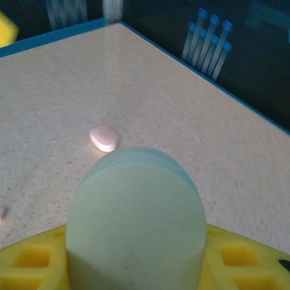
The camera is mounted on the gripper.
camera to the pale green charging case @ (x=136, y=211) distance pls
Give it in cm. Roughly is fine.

That's 7 cm.

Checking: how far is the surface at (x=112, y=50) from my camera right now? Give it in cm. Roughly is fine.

Around 66 cm.

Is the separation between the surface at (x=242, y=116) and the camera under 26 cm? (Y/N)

N.

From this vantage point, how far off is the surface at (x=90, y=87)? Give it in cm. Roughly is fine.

The surface at (x=90, y=87) sits about 55 cm away.

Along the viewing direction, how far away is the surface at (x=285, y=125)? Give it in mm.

Approximately 549 mm.

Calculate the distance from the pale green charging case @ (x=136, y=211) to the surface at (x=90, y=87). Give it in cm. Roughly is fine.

~52 cm

